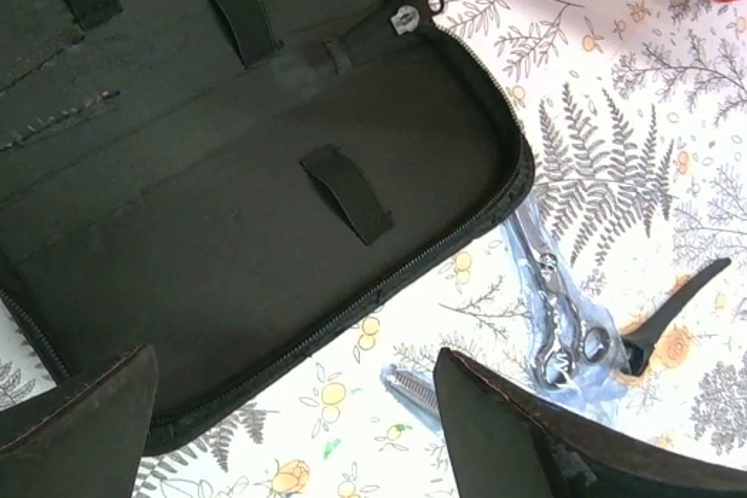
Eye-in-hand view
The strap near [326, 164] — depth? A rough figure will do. 22cm.
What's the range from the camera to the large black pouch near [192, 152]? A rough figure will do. 21cm from the camera.
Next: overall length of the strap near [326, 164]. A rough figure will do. 4cm, roughly.
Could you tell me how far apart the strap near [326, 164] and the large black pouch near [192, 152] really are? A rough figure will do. It comes to 5cm.
